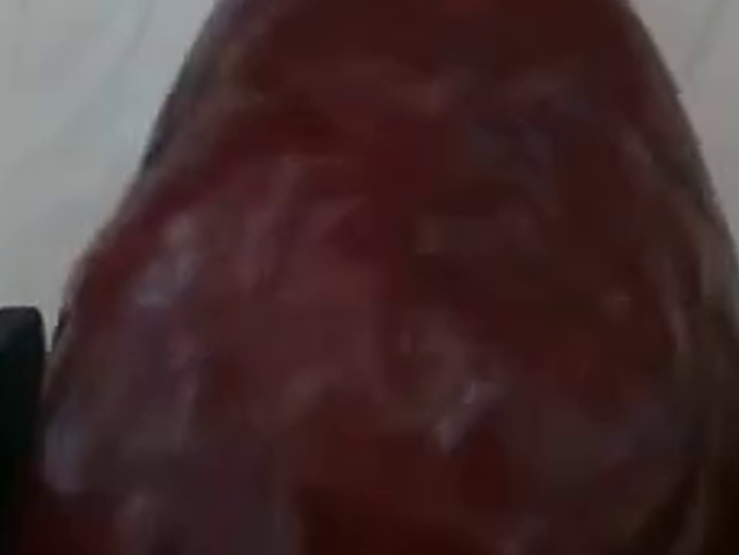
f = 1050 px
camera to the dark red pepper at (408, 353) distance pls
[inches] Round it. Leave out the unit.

3

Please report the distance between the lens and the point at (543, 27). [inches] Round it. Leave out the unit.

3

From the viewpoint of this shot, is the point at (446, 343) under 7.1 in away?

Yes

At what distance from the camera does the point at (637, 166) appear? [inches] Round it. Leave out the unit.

3

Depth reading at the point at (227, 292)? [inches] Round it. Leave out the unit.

3

